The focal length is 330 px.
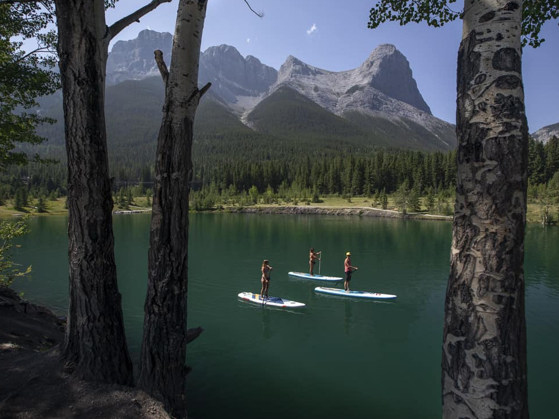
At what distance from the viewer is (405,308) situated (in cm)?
1758

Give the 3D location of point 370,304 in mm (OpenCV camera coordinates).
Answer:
(4967, 5197, 18234)

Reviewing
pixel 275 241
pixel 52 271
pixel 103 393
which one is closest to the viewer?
pixel 103 393

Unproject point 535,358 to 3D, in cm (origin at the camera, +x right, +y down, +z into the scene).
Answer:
(946, 553, 1230)

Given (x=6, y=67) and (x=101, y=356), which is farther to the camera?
(x=6, y=67)

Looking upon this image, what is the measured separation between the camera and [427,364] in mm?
11881

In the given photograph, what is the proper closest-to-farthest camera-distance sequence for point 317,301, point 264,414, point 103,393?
1. point 103,393
2. point 264,414
3. point 317,301

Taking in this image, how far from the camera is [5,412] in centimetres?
370

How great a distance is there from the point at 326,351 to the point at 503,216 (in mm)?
12133

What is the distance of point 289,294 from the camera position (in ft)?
66.2

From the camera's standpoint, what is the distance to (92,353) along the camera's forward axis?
4379 millimetres

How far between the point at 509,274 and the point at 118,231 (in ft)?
186

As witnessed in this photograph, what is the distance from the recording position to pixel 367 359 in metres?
12.3

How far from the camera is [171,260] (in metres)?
4.42

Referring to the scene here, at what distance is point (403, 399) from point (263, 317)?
25.8 ft

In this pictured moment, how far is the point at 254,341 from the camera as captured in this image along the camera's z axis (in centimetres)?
1367

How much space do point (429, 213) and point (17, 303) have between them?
78.9 metres

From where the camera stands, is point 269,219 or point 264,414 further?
point 269,219

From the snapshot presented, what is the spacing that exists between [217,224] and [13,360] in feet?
192

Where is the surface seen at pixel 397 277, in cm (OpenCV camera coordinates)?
(852, 488, 2405)

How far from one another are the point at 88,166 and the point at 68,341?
2.34 meters

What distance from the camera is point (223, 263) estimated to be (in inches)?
1117

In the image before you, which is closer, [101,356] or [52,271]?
[101,356]
